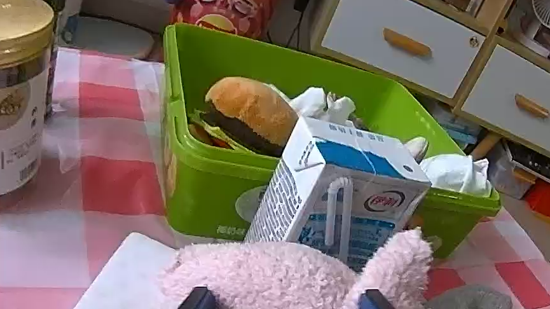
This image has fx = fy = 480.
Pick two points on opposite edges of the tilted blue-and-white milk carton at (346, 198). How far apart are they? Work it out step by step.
Real size: about 7.3 cm
Edge pixels: (274, 175), (409, 218)
Apparent size = sqrt((409 - 274)^2 + (218 - 175)^2) = 142 px
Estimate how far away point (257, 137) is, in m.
0.285
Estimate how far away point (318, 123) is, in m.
0.229
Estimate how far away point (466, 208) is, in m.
0.326
